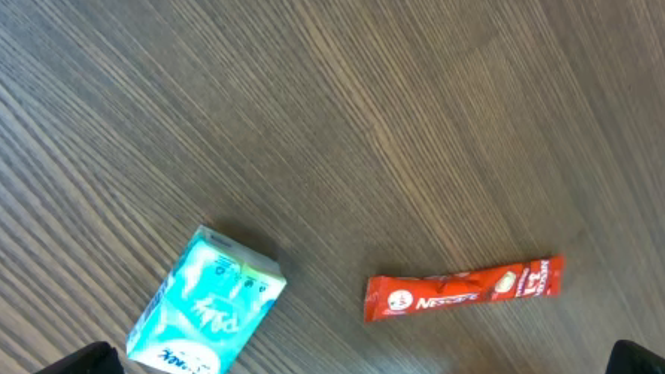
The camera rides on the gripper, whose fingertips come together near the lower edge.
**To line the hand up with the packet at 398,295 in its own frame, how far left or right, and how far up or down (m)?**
0.021 m to the right, 0.113 m down

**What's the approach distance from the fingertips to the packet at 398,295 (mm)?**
roughly 171 mm

